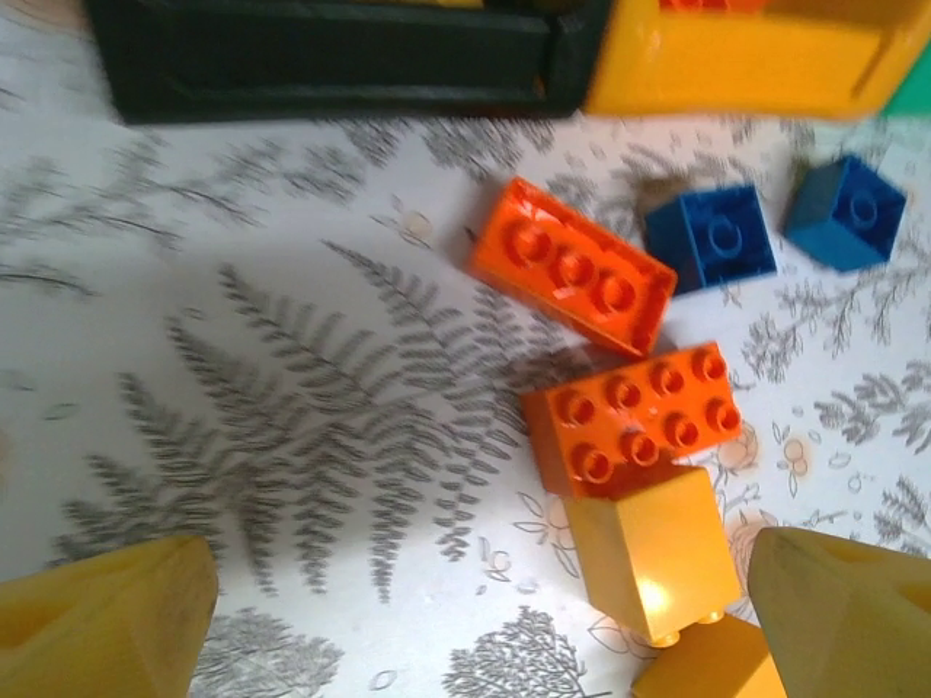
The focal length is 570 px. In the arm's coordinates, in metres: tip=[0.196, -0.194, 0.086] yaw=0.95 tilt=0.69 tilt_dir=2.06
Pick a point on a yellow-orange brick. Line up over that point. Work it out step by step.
Yellow-orange brick: pixel (650, 550)
Spot straight below the gripper: (392, 508)
Offset right in the picture ≈ 0.063 m
Offset up in the picture ≈ -0.011 m
Picture right, in the arm's axes = (cos(yaw), sin(yaw)) = (cos(0.95), sin(0.95)) = (0.582, 0.813)
Picture up, in the arm's axes = (-sin(yaw), cos(yaw)) = (-0.813, 0.582)
Move = offset right · picture right + offset up · picture up = 0.063 · (0.582, 0.813) + (-0.011) · (-0.813, 0.582) = (0.046, 0.045) m
New position = tip + move = (0.196, -0.194) + (0.046, 0.045) = (0.242, -0.149) m
Length of the move = √(0.046² + 0.045²) = 0.064 m
Lined up to begin with (within 0.02 m)? 0.064 ≥ 0.02, so no
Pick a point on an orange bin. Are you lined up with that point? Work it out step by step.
Orange bin: pixel (757, 66)
Spot straight below the gripper: (392, 508)
Offset right in the picture ≈ 0.103 m
Offset up in the picture ≈ 0.131 m
Picture right, in the arm's axes = (cos(yaw), sin(yaw)) = (cos(0.95), sin(0.95)) = (0.582, 0.813)
Picture up, in the arm's axes = (-sin(yaw), cos(yaw)) = (-0.813, 0.582)
Move = offset right · picture right + offset up · picture up = 0.103 · (0.582, 0.813) + 0.131 · (-0.813, 0.582) = (-0.047, 0.160) m
New position = tip + move = (0.196, -0.194) + (-0.047, 0.160) = (0.149, -0.034) m
Length of the move = √((-0.047)² + 0.160²) = 0.167 m
Lined up (within 0.02 m)? 0.167 ≥ 0.02, so no
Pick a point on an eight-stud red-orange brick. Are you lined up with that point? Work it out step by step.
Eight-stud red-orange brick: pixel (633, 415)
Spot straight below the gripper: (392, 508)
Offset right in the picture ≈ 0.067 m
Offset up in the picture ≈ 0.025 m
Picture right, in the arm's axes = (cos(yaw), sin(yaw)) = (cos(0.95), sin(0.95)) = (0.582, 0.813)
Picture up, in the arm's axes = (-sin(yaw), cos(yaw)) = (-0.813, 0.582)
Move = offset right · picture right + offset up · picture up = 0.067 · (0.582, 0.813) + 0.025 · (-0.813, 0.582) = (0.019, 0.069) m
New position = tip + move = (0.196, -0.194) + (0.019, 0.069) = (0.215, -0.125) m
Length of the move = √(0.019² + 0.069²) = 0.072 m
Lined up (within 0.02 m)? 0.072 ≥ 0.02, so no
